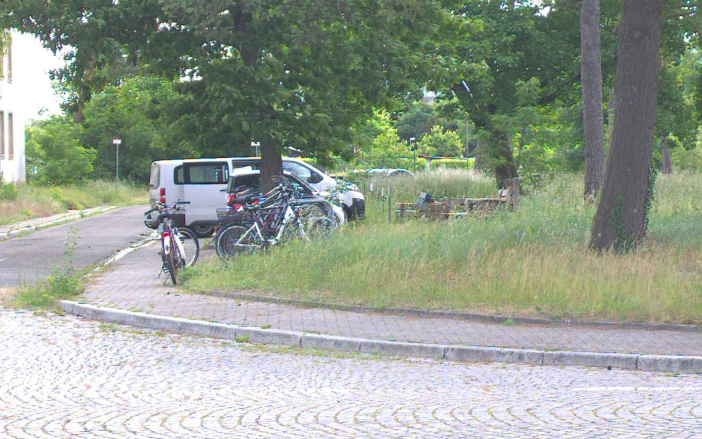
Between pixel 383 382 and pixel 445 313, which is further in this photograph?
pixel 445 313

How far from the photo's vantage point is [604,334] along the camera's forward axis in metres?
17.0

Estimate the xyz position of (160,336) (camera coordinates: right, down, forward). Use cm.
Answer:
(-182, 111, 1844)

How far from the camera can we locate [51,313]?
21.8m

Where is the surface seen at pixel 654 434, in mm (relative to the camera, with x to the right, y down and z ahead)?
(1674, 1176, 10623)

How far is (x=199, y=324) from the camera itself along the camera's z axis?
1891 cm

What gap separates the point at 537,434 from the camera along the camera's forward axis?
10.7 meters

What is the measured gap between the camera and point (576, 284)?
18.5m

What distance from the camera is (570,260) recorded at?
22415 mm

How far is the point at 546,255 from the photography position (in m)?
22.3

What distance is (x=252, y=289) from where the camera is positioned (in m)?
21.9

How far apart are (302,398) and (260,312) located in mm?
7198

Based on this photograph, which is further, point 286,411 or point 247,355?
point 247,355

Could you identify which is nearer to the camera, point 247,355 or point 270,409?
point 270,409

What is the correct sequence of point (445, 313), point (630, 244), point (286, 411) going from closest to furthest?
1. point (286, 411)
2. point (445, 313)
3. point (630, 244)

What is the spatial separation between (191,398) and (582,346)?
4.52m

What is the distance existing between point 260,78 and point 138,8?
2.66 meters

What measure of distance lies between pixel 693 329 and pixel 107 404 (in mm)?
6182

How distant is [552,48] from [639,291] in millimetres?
41272

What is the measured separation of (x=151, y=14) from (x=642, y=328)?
65.5 feet

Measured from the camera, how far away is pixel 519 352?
15853 mm

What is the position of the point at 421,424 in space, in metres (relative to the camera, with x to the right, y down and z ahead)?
(0.41, 1.18, 11.17)

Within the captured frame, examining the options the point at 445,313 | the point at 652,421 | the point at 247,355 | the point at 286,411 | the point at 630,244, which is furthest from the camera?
the point at 630,244
